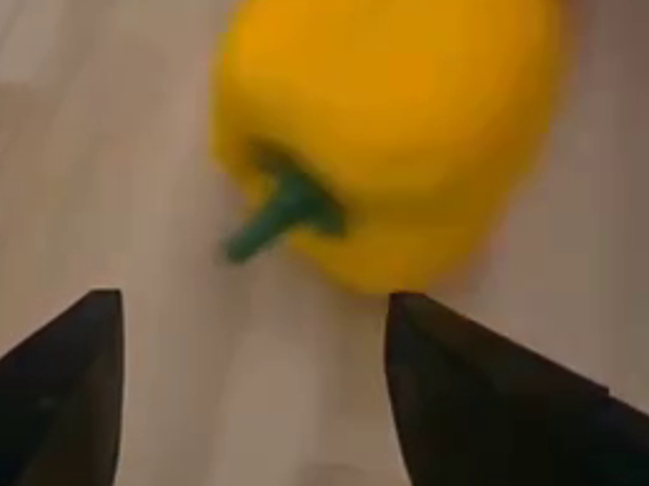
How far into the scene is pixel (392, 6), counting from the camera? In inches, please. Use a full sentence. Pixel (392, 6) lies at roughly 6.2 inches from the camera.
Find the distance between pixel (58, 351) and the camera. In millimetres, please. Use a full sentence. Along the camera's viewing axis, pixel (58, 351) is 82 millimetres out.
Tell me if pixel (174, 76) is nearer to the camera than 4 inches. No
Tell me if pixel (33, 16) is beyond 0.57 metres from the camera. No
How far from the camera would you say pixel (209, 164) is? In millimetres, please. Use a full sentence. The camera is separated from pixel (209, 164) by 220 millimetres.
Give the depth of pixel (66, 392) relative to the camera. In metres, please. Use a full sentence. From where the picture was taken, pixel (66, 392) is about 0.072 metres away.
